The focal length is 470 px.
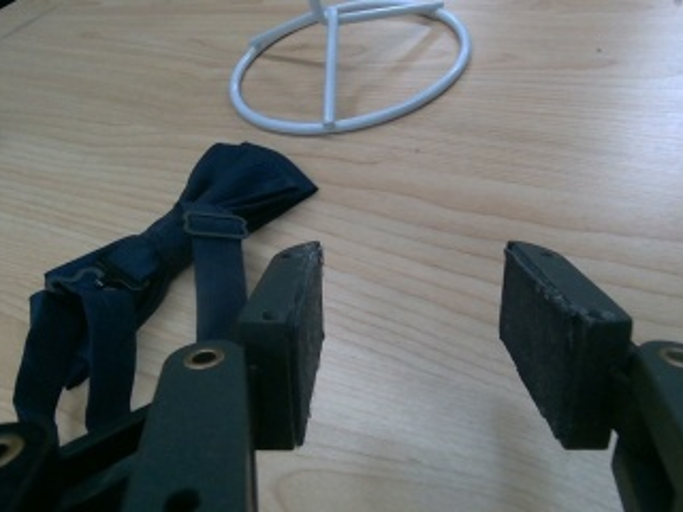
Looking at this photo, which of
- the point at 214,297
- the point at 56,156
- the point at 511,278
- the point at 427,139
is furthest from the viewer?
the point at 56,156

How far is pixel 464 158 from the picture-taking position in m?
0.19

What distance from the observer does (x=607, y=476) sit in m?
0.11

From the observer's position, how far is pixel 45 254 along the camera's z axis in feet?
0.70

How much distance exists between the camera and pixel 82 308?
0.521 feet

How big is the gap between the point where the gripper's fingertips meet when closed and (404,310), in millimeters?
43

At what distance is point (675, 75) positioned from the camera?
19.5cm

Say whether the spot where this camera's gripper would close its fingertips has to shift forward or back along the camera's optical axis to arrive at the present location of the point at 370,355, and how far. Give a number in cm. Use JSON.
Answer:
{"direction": "forward", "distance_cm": 3.4}

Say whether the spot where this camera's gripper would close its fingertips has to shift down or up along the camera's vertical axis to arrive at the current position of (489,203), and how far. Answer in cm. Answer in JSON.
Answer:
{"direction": "up", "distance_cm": 2.6}

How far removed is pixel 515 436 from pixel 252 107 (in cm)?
20.8

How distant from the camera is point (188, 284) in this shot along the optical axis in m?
0.18

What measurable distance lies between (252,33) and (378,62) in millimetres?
109

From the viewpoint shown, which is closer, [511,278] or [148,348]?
[511,278]

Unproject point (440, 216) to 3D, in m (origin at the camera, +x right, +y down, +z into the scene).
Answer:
(0.038, -0.015, 0.175)

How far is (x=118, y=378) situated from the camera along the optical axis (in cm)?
14.8

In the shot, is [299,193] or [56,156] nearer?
[299,193]

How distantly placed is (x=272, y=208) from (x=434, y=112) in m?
0.09

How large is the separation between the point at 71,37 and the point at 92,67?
0.244ft

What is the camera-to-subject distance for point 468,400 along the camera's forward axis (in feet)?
0.42

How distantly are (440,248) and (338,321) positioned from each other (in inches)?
1.78

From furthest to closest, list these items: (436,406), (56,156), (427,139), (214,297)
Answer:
(56,156)
(427,139)
(214,297)
(436,406)

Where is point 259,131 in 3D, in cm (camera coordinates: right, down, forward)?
(-4.1, -6.3, 23.9)

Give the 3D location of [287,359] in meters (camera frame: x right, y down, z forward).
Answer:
(-0.008, 0.016, 0.073)

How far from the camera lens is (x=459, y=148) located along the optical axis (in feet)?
0.65

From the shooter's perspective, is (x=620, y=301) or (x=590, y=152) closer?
(x=620, y=301)

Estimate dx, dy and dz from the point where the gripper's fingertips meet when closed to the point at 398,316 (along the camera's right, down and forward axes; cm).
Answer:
(0.1, 1.4, 4.1)

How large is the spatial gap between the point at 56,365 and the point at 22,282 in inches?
2.75
